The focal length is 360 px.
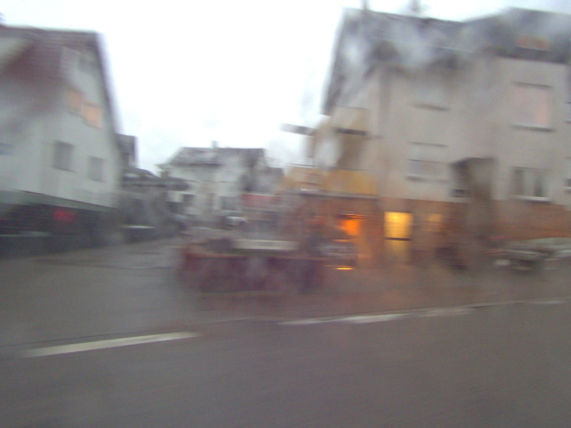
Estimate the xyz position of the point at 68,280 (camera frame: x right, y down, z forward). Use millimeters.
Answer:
(-4435, 1306, 7294)

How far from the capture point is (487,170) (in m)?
13.6

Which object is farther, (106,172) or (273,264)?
(106,172)

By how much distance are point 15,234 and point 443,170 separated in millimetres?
15756

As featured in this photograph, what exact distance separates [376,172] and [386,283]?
6375 mm

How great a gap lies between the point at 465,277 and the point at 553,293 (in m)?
2.57

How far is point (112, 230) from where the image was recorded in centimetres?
1392

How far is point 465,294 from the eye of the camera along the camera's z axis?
25.0 ft

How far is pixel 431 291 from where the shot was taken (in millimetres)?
7979

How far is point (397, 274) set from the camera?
33.4 ft

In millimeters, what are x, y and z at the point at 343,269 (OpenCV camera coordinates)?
(1760, 1633, 11050)

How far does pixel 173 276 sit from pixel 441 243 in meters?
10.7

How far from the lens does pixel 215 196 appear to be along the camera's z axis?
980 centimetres

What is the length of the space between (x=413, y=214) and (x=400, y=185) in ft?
3.94

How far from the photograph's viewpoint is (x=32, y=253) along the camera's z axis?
10.2 meters

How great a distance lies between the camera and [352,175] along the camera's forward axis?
14118 millimetres

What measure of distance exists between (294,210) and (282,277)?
6.55 meters

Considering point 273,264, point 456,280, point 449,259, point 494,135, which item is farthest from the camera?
point 494,135

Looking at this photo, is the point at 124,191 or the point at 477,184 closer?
the point at 477,184

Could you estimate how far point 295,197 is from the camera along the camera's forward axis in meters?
13.7

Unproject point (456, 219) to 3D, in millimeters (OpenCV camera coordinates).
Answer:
(6900, 226, 14700)

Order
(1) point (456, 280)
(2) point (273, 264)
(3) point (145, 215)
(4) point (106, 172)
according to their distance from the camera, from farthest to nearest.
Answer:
(3) point (145, 215) → (4) point (106, 172) → (1) point (456, 280) → (2) point (273, 264)

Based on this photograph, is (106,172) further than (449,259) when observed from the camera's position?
Yes
